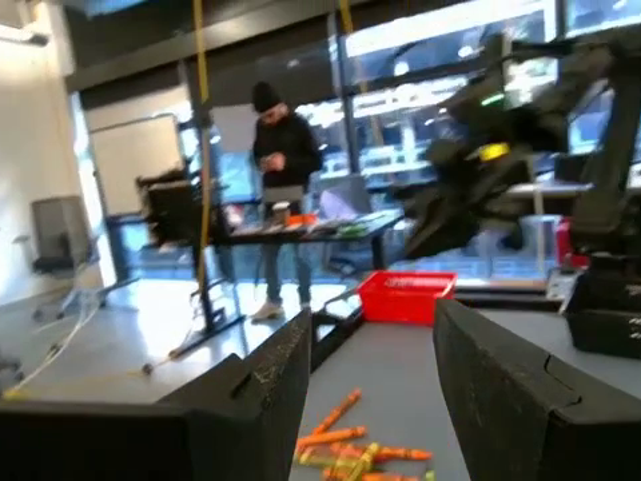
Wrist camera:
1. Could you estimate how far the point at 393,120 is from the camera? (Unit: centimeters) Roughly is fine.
About 337 centimeters
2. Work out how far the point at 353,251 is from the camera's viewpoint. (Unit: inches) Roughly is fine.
About 111 inches
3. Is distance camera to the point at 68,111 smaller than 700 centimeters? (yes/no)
Yes
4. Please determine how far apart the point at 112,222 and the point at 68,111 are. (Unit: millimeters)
About 1138 millimeters
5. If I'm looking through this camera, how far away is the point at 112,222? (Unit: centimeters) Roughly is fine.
About 425 centimeters
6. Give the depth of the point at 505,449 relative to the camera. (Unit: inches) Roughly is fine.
About 3 inches
